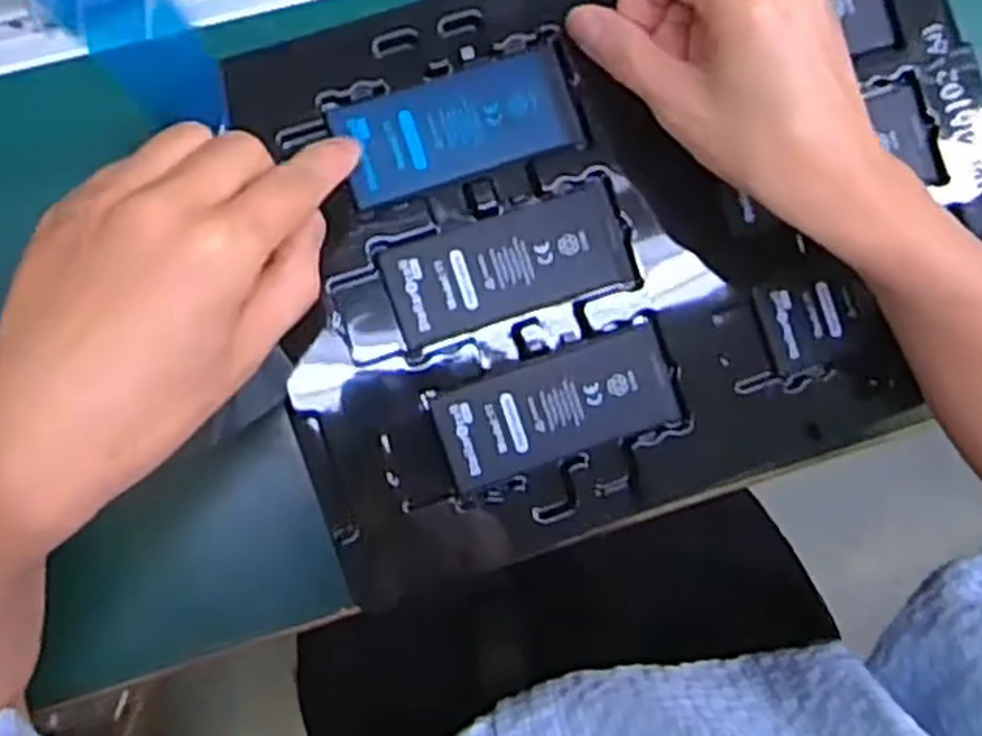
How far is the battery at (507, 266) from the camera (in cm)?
41.6
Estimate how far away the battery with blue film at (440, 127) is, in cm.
40.7
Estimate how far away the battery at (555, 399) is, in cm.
41.5
